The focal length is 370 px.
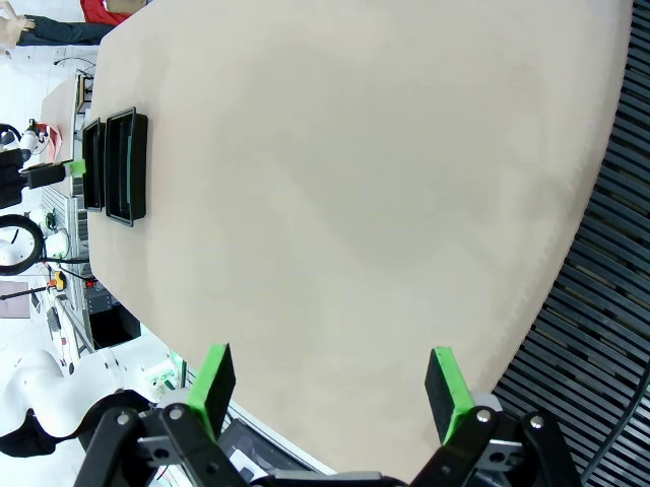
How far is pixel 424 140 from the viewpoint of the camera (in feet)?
0.831

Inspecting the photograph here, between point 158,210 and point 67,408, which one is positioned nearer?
point 158,210

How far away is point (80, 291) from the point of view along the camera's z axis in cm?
159.4

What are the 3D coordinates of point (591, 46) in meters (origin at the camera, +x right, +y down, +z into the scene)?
(0.175, -0.136, 0.163)

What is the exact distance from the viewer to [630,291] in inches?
6.32

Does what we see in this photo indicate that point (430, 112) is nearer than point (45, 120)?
Yes

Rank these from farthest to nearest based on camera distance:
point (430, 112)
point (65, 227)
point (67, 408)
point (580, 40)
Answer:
point (65, 227) → point (67, 408) → point (430, 112) → point (580, 40)

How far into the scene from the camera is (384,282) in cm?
29.3

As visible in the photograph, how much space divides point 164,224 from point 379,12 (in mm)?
410

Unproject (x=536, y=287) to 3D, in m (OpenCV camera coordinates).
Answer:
(0.144, 0.024, 0.218)

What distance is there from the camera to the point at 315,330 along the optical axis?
1.140 ft

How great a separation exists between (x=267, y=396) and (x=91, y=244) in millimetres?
643

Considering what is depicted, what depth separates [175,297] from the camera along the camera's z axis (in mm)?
514

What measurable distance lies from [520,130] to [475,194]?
0.056m

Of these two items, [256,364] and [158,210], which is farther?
[158,210]

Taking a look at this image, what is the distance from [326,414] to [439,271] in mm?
201

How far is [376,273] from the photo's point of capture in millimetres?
296

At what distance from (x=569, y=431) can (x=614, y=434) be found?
36mm

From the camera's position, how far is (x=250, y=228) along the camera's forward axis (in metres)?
0.383

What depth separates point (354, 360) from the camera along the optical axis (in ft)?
1.061

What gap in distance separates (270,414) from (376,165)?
0.320m

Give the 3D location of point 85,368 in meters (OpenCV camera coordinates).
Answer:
(-0.556, 0.271, 0.685)

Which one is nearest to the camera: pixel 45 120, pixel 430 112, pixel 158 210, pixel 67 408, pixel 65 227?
pixel 430 112
